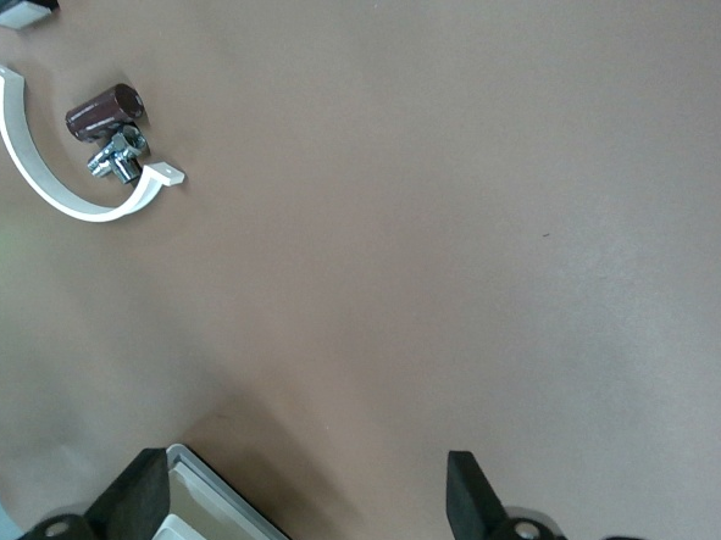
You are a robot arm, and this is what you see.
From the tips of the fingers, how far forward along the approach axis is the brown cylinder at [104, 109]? 9.3 inches
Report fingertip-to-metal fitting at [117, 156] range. 14.0 inches
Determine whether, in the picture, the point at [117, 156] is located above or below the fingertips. Above
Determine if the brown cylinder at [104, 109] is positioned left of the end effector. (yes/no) Yes
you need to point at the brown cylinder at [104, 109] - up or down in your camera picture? Up
